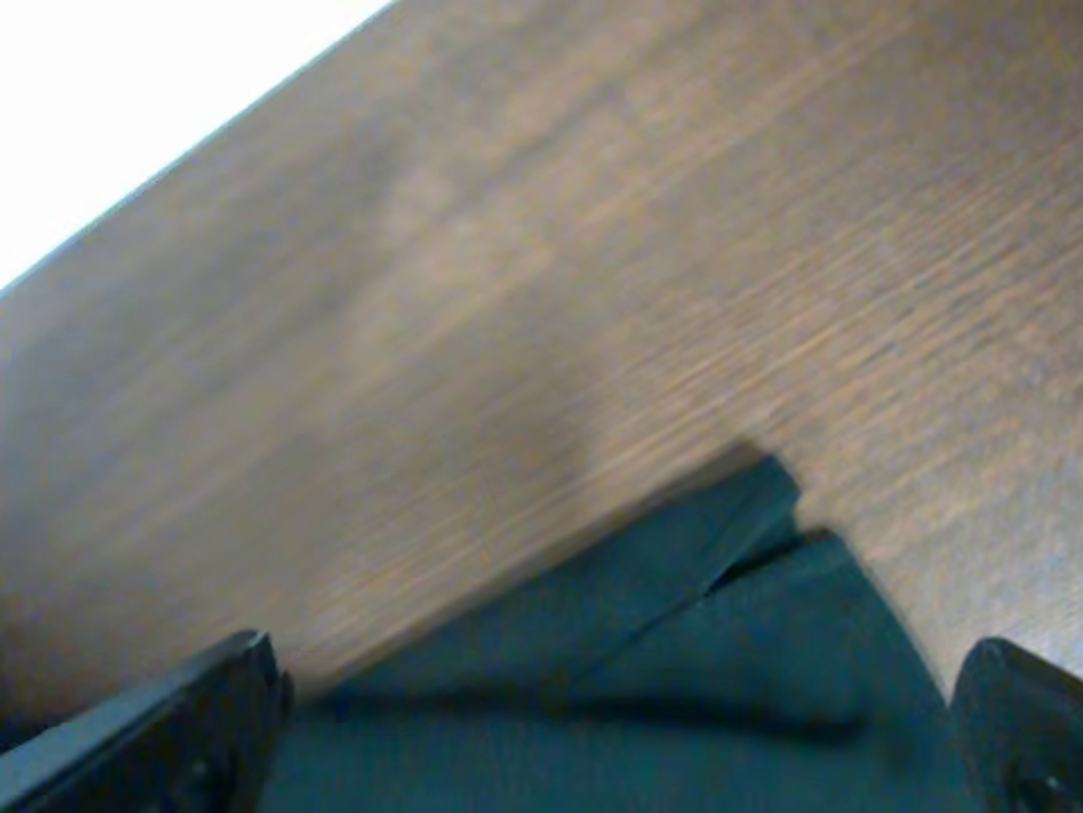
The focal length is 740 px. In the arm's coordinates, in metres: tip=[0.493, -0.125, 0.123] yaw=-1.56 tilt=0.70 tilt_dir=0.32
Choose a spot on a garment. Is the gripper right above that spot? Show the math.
Garment: at (693, 676)
Spot straight below the gripper: (729, 619)
Error right in the image ~ -0.011 m
Error up in the image ~ -0.017 m
Image right, in the arm's axes = (cos(yaw), sin(yaw)) = (cos(-1.56), sin(-1.56)) = (0.011, -1.000)
Image up, in the arm's axes = (-sin(yaw), cos(yaw)) = (1.000, 0.011)
Move = error right * image right + error up * image up = -0.011 * (0.011, -1.000) + (-0.017) * (1.000, 0.011) = (-0.017, 0.011) m
New position = tip + move = (0.493, -0.125) + (-0.017, 0.011) = (0.476, -0.114) m
Distance to move = sqrt((-0.017)**2 + 0.011**2) = 0.02025 m
Lined up (within 0.02 m)? 0.02025 >= 0.02, so no
